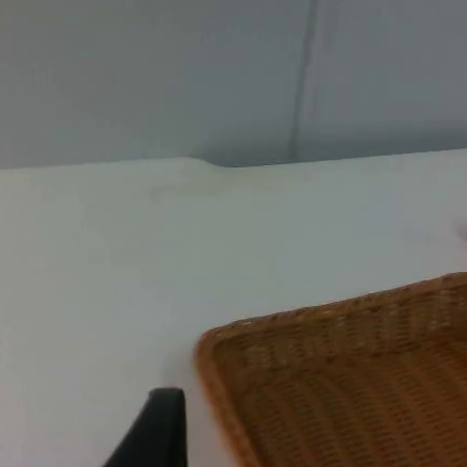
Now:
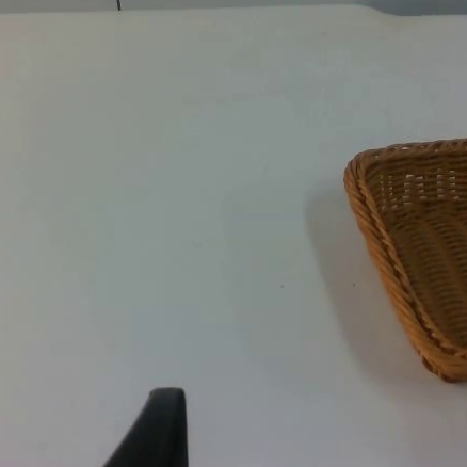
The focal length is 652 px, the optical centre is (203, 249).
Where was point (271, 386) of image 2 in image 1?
out of view
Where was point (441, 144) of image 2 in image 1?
[278, 316]
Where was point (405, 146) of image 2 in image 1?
[246, 321]
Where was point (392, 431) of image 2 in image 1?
out of view
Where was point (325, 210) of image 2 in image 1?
[180, 384]
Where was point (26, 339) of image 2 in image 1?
out of view
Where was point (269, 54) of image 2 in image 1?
[114, 216]
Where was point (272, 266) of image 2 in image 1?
hidden
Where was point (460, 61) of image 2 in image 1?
[288, 212]
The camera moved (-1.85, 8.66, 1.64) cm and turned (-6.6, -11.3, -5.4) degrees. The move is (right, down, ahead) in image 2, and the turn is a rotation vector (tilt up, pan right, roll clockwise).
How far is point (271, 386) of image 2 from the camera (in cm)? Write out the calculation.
Same point in image 1: out of view, so can't triangulate
Depth ~ 44.1 cm
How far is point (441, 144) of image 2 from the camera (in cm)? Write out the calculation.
Same point in image 1: (278, 316)
Lens distortion: small
With the camera's turn undone = (278, 316) rotated by (6.6, 11.3, 5.4) degrees = (409, 255)
Disparity in y = 255 - 144 = 111 px
Pixels from centre = 255 - 249 = 6 px
Depth = (focal length * move down - pixels from centre * move ahead) / disparity = (652 * 8.66 - 6 * 1.64) / 111 = (5646.32 - 9.84) / 111 = 5636.48 / 111 = 50.8 cm
